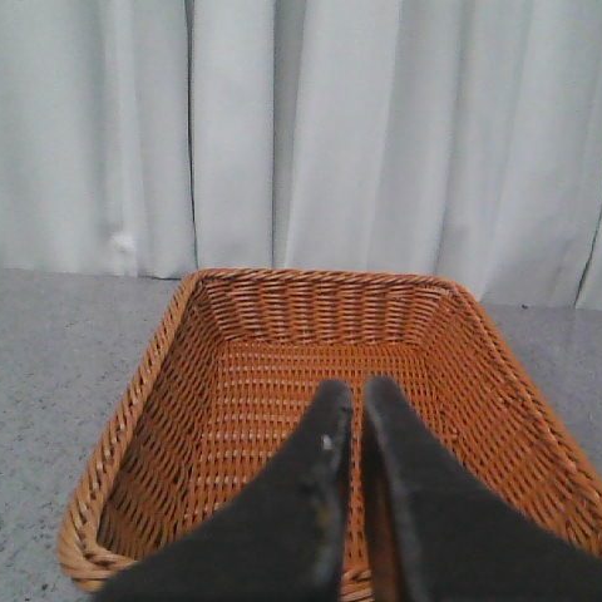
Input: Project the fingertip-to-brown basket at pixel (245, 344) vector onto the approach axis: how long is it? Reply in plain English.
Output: 37.1 centimeters forward.
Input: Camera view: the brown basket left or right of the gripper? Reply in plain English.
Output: Left, that's it.
